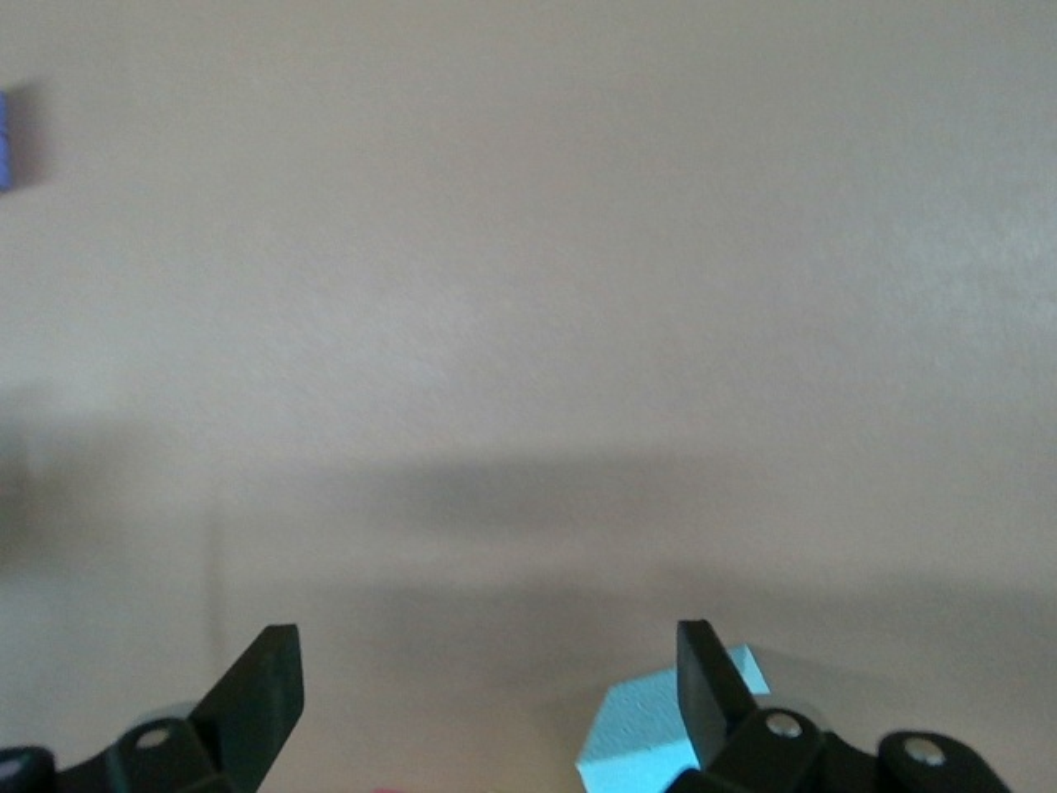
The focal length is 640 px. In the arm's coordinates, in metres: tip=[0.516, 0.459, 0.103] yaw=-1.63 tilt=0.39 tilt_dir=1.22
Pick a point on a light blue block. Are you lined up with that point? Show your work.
Light blue block: at (636, 750)
Going straight down, the gripper lands at: (596, 543)
Offset right in the picture ~ 0.027 m
Offset up in the picture ~ -0.050 m
Picture right, in the arm's axes = (cos(yaw), sin(yaw)) = (cos(-1.63), sin(-1.63)) = (-0.059, -0.998)
Picture up, in the arm's axes = (-sin(yaw), cos(yaw)) = (0.998, -0.059)
Move = offset right * picture right + offset up * picture up = 0.027 * (-0.059, -0.998) + (-0.050) * (0.998, -0.059) = (-0.051, -0.024) m
Target = tip + move = (0.516, 0.459) + (-0.051, -0.024) = (0.465, 0.435) m
Distance to move = sqrt((-0.051)**2 + (-0.024)**2) = 0.056 m
Lined up (within 0.02 m)? 0.056 >= 0.02, so no
